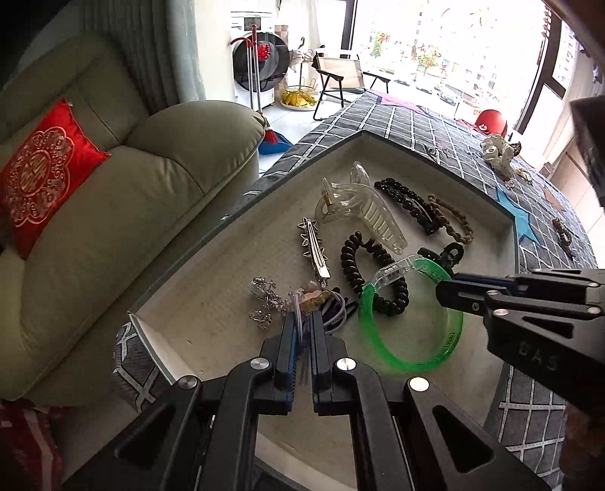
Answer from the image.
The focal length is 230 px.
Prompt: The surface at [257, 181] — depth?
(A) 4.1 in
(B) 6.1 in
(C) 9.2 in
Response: (C) 9.2 in

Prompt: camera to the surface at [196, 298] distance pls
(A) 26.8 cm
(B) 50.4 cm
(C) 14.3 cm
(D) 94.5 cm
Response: (C) 14.3 cm

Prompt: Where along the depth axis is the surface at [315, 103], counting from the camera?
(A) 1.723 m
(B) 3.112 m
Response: (A) 1.723 m

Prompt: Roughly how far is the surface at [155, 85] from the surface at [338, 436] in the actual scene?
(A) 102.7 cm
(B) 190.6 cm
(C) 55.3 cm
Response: (A) 102.7 cm

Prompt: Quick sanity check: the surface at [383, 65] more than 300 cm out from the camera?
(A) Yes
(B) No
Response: (B) No

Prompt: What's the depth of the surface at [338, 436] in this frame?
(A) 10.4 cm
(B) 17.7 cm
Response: (A) 10.4 cm

